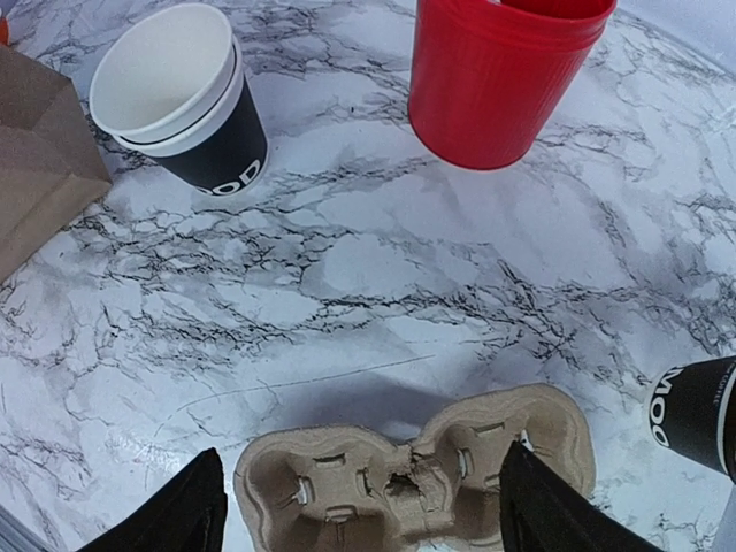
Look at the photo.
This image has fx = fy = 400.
Find the depth of point (x=193, y=438).
25.2 centimeters
distance point (x=386, y=294) and the cardboard cup carrier seen at (x=414, y=483)
12.3 centimeters
distance camera the cardboard cup carrier seen at (x=414, y=483)
20.0 centimeters
What is the distance between the camera and point (x=631, y=519)?
22.0 centimeters
How far is point (x=388, y=372) from point (x=91, y=369)?
23.6 centimeters
